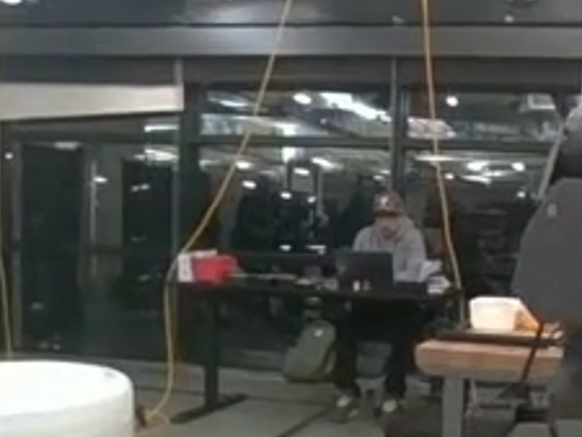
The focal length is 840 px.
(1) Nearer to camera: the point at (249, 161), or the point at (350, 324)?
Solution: The point at (350, 324) is the nearer one.
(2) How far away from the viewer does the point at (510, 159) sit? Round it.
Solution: It's 4.7 m away.
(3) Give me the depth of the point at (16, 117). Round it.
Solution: The point at (16, 117) sits about 5.9 m away.
